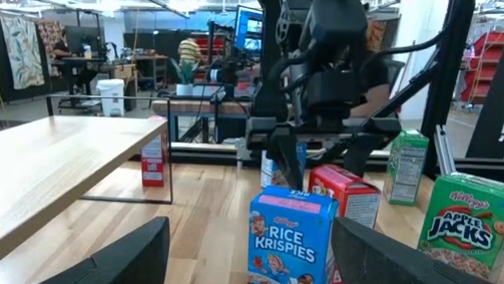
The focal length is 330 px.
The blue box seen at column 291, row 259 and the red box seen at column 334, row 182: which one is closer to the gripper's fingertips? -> blue box
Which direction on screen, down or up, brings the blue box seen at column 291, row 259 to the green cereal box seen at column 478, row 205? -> up
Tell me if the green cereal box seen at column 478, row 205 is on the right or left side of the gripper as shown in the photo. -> right
